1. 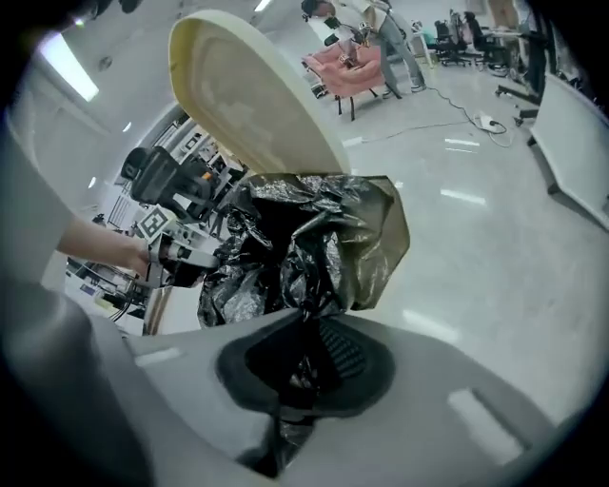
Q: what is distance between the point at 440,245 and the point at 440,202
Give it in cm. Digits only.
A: 19.2
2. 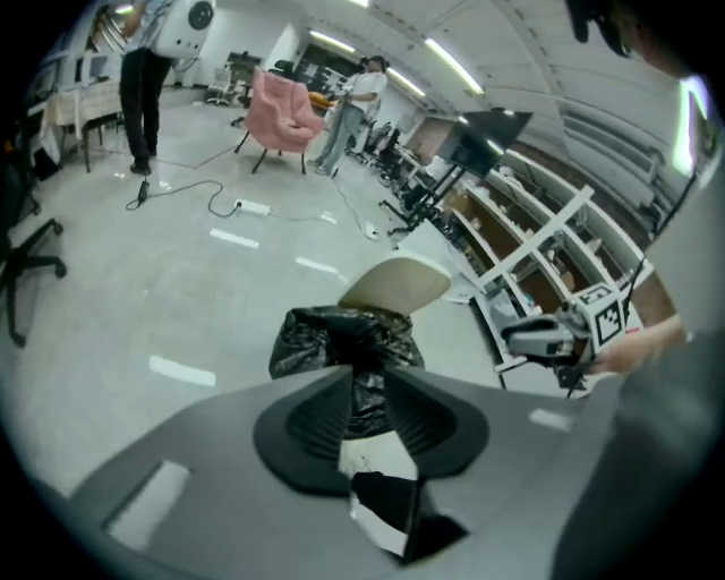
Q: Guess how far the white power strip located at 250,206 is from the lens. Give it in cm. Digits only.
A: 92.6
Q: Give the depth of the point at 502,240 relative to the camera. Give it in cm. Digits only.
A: 218.9
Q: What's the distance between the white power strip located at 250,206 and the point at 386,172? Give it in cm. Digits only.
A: 433.0
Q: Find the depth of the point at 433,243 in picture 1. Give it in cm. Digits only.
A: 40.1
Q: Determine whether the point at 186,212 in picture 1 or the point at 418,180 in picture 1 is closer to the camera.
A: point at 418,180 in picture 1
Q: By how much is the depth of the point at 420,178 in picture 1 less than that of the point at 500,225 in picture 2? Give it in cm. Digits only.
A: 170.8
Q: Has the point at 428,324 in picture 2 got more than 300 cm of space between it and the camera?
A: No
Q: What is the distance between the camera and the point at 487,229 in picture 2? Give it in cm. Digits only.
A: 241.6
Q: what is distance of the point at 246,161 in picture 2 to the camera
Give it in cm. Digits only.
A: 124.2
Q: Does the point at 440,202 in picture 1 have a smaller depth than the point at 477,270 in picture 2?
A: Yes
